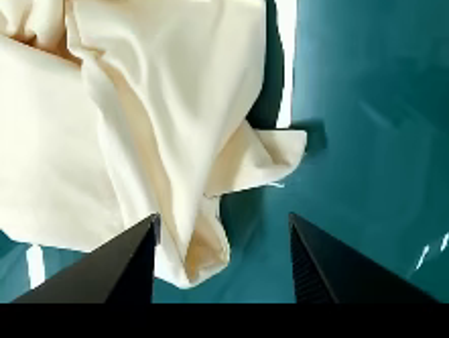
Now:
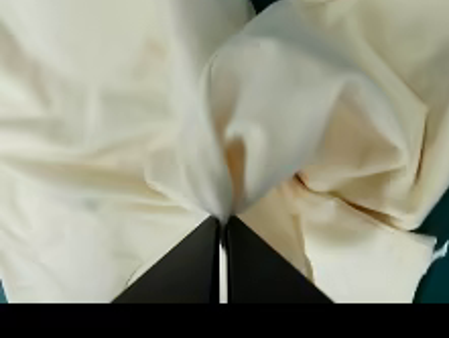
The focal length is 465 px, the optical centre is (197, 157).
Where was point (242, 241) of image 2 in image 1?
on the gripper
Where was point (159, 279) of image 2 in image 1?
on the gripper
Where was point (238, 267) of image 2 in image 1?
on the gripper
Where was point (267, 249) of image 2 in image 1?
on the gripper
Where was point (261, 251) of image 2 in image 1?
on the gripper
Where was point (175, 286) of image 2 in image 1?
on the gripper
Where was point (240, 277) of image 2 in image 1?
on the gripper
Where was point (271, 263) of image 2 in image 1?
on the gripper
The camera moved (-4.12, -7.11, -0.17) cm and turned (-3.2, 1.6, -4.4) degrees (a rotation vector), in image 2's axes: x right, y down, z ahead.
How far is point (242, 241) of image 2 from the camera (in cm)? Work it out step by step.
Same point in image 1: it moves with the camera, so can't triangulate
Estimated depth ≈ 14.2 cm
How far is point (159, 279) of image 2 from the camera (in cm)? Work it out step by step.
Same point in image 1: it moves with the camera, so can't triangulate
Estimated depth ≈ 11.4 cm
